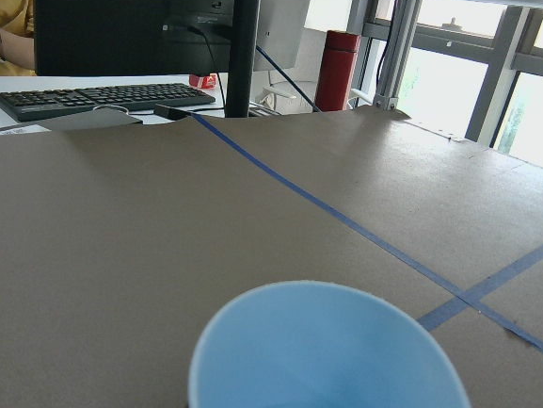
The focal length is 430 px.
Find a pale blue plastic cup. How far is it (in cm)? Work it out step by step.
Location: (300, 344)
Endpoints: (198, 344), (437, 344)
Apparent span = 437 - 198 = 239 px
True span ~ 9.6 cm
Distance from the camera = focal length * true span / apparent span = 430 * 9.6 / 239 = 17.3 cm
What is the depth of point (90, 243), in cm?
30.6
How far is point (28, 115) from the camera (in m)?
0.760
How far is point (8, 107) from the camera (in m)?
0.779
